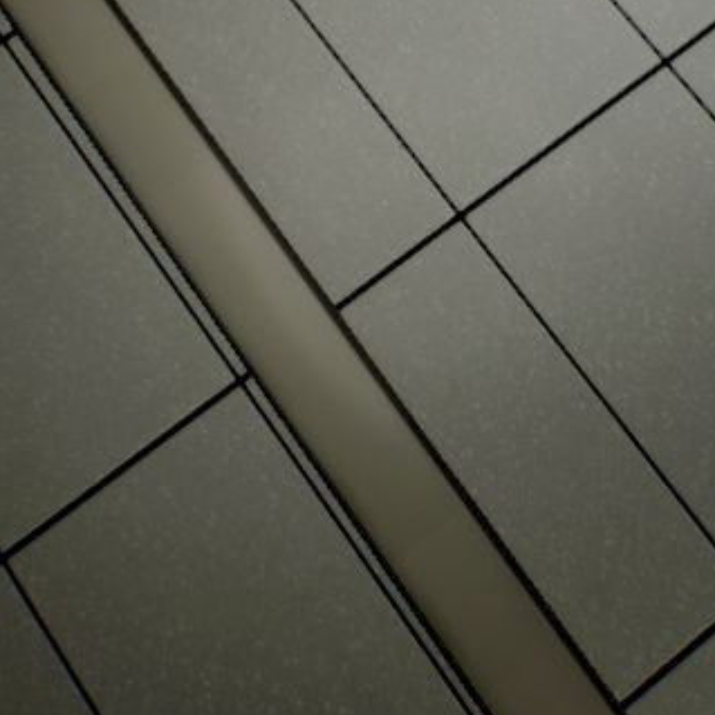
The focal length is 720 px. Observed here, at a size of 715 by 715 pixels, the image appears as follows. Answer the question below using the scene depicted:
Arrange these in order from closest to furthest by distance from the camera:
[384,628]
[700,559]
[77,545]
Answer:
[700,559] < [384,628] < [77,545]

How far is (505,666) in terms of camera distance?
1216mm

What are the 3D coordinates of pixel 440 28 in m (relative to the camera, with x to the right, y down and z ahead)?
(0.15, -0.63, 1.28)

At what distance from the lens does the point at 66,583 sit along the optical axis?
1419 millimetres

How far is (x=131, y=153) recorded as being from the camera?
1.35 meters

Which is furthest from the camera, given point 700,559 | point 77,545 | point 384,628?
point 77,545

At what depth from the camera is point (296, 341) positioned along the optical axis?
1289mm

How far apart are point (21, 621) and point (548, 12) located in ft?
4.64

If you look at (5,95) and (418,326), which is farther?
(5,95)

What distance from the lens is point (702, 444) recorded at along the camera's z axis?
1.19m

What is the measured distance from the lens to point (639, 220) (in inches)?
47.6

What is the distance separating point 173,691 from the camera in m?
1.38

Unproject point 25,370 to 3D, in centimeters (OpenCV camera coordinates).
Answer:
(-57, 1, 144)

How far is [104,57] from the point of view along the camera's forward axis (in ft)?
4.48

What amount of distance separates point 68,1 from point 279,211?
57 centimetres

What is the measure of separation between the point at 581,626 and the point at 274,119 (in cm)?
105

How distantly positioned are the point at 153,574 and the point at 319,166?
0.76 m

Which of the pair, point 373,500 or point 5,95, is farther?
point 5,95

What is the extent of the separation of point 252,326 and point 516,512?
56 cm

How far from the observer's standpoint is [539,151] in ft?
4.09

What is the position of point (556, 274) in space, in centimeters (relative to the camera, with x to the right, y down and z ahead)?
(36, -15, 124)

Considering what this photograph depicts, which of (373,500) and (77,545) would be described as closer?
(373,500)

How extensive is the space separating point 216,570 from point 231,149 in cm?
74
